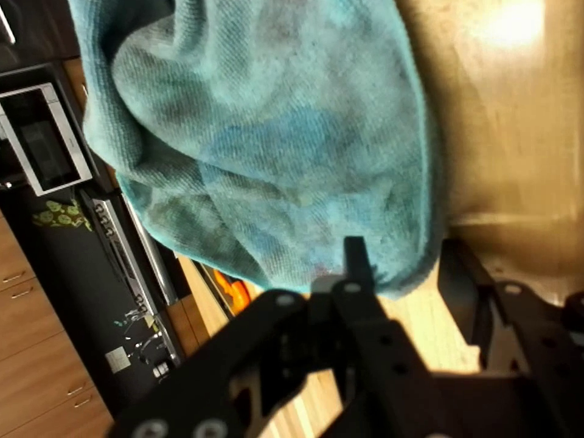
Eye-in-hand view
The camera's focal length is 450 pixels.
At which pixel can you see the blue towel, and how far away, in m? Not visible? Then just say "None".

302,140, 0.188 m

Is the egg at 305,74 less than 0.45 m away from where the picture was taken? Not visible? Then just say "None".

None

